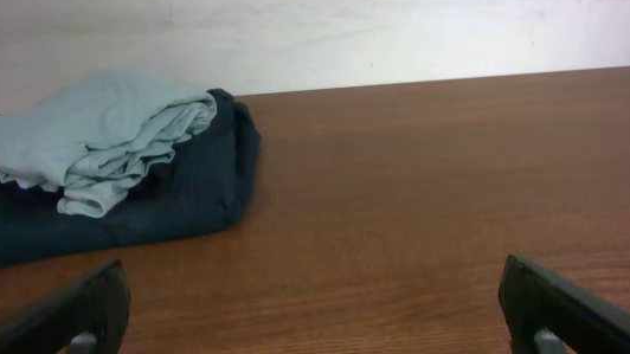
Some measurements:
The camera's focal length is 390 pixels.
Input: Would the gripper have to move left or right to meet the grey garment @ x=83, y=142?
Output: Left, that's it.
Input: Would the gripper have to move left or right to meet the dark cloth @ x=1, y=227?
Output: Left, that's it.
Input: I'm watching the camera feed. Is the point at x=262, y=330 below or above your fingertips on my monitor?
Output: The point at x=262, y=330 appears below the fingertips in the picture.
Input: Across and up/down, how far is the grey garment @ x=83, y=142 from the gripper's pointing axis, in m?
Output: It's 0.197 meters to the left and 0.070 meters down.
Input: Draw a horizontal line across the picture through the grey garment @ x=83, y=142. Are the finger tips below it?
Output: Yes.
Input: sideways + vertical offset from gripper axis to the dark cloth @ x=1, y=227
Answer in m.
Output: The sideways and vertical offset from the gripper's axis to the dark cloth @ x=1, y=227 is 0.259 meters to the left and 0.129 meters down.
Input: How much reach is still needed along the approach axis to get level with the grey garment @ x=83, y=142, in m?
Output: Around 0.218 meters to go.
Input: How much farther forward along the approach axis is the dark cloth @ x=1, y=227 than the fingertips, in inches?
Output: 7.0 inches along the approach axis.
